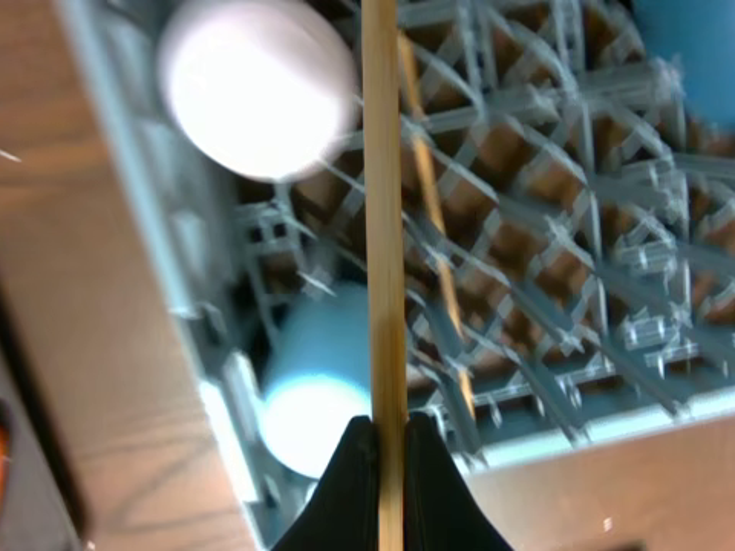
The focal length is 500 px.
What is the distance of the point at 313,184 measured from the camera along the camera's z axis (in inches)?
11.48

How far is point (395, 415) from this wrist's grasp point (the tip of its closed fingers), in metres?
0.007

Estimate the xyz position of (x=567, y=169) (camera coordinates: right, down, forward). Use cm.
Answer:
(11.9, -6.3, 28.8)

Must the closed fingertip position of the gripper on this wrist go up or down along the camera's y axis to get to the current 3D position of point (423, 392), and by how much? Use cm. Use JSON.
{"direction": "down", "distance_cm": 4.1}

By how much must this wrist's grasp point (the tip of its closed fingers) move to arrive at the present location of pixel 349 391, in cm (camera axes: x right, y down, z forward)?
(-1.3, 1.5, 11.7)

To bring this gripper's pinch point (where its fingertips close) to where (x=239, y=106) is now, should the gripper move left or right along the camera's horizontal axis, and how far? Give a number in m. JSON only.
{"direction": "left", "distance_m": 0.045}

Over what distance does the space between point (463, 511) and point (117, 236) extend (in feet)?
0.956

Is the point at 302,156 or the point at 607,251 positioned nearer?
the point at 302,156

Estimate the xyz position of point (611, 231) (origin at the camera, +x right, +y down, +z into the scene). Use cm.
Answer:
(14.9, -2.7, 29.4)

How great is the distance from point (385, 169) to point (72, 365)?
30.3cm

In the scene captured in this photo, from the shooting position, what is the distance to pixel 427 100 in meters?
0.268

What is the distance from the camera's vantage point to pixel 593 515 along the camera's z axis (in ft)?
1.212

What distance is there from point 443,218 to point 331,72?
0.154 m

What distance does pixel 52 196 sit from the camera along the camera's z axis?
0.292m

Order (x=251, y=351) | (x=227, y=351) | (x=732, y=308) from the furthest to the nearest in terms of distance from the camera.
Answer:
(x=732, y=308) > (x=251, y=351) > (x=227, y=351)

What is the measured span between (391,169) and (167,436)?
306mm

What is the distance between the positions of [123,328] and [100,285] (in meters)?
0.030

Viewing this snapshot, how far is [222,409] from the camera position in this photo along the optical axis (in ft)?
0.721

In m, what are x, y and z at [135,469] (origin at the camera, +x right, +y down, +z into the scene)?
(-0.156, 0.131, 0.345)

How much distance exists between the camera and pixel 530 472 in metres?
0.356

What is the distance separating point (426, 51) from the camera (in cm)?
25.9

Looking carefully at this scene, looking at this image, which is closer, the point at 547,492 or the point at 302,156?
the point at 302,156

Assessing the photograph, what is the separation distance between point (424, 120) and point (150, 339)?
0.214m

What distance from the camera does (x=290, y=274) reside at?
0.986 ft

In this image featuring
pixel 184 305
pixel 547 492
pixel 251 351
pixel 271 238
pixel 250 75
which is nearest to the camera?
pixel 250 75

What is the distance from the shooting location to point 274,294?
0.298m

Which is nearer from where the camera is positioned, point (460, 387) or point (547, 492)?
point (460, 387)
